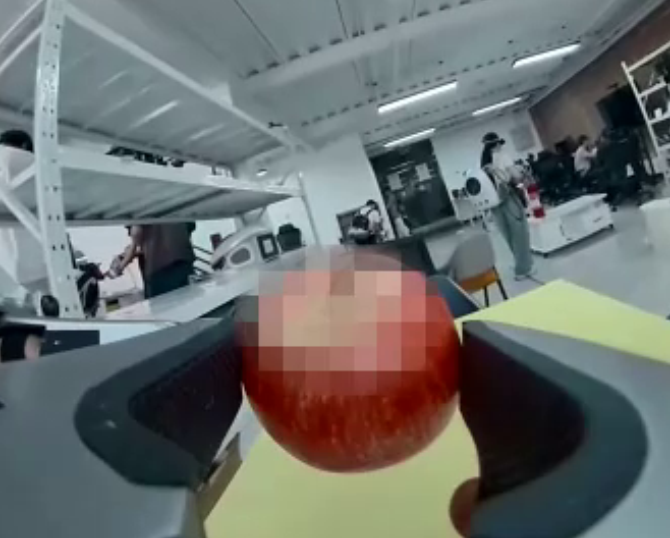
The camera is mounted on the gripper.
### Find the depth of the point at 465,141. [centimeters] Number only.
454.1

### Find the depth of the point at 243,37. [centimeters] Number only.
215.4

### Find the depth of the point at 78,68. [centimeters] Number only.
72.4

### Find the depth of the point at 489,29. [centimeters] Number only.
284.9

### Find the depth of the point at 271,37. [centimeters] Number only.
227.3

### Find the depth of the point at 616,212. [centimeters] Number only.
326.8

